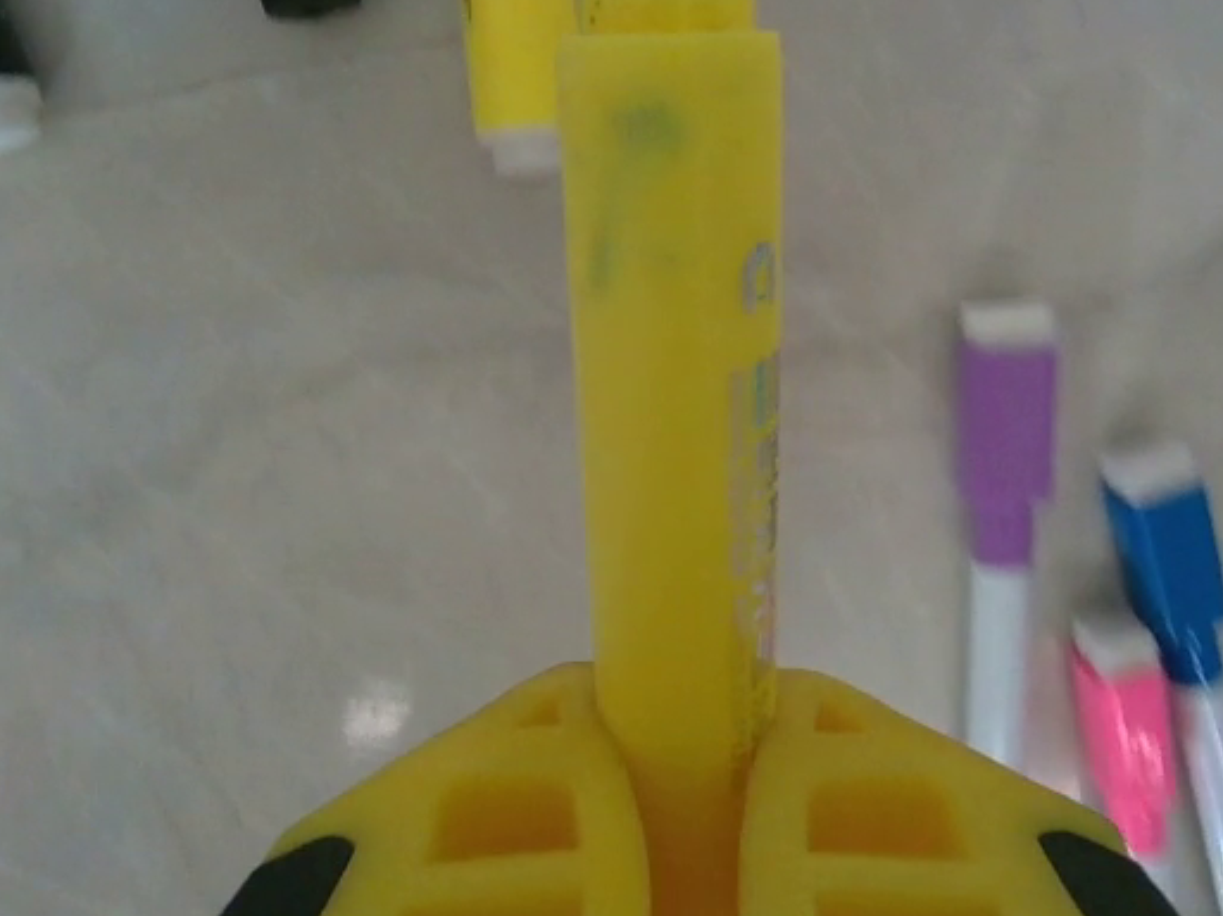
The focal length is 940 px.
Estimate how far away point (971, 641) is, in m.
0.152
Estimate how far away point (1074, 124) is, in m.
0.138
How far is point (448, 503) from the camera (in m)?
0.148
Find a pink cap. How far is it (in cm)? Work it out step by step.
Position in the image: (1114, 662)
Edge pixels: (1085, 743), (1172, 728)
Apparent span = sqrt((1172 - 1085)^2 + (743 - 728)^2) = 88 px
Physical span: about 1.3 cm
Distance = focal length * physical span / apparent span = 940 * 1.3 / 88 = 13.9 cm
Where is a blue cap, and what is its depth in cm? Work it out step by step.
Position in the image: (1162, 536)
Edge pixels: (1130, 589), (1220, 570)
Apparent span = sqrt((1220 - 1130)^2 + (589 - 570)^2) = 92 px
Physical span: about 1.3 cm
Distance = focal length * physical span / apparent span = 940 * 1.3 / 92 = 13.3 cm
